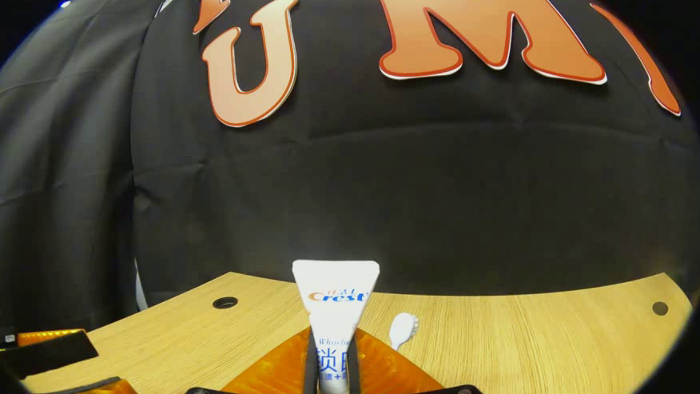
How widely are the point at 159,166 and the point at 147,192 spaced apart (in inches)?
3.63

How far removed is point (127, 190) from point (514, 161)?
89.3 cm

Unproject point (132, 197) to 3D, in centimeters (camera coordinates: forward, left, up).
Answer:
(55.0, 63.2, 1.9)

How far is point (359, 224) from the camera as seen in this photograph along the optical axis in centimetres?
42.5

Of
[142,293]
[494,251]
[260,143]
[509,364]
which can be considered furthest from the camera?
[142,293]

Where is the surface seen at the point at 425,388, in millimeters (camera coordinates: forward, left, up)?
(69, -32, -82)

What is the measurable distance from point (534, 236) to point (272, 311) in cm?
47.0

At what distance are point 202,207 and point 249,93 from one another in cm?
35.5

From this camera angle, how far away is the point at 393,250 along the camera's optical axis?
414 mm

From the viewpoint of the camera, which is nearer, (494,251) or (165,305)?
(494,251)

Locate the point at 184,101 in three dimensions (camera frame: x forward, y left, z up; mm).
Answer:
(543, 436, 310)

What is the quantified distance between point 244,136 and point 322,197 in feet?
0.74

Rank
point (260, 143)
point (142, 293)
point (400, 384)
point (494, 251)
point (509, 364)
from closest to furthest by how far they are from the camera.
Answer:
point (400, 384), point (509, 364), point (494, 251), point (260, 143), point (142, 293)

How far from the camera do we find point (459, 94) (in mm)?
305

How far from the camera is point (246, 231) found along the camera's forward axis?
21.43 inches

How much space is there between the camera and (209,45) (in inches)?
18.97

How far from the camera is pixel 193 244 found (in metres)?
0.59

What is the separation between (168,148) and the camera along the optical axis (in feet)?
1.82

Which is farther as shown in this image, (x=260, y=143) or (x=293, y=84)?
(x=260, y=143)

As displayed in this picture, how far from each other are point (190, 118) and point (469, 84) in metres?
0.63

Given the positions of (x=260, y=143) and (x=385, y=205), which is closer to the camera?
(x=385, y=205)

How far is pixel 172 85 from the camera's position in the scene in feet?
1.75

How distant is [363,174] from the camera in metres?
0.40
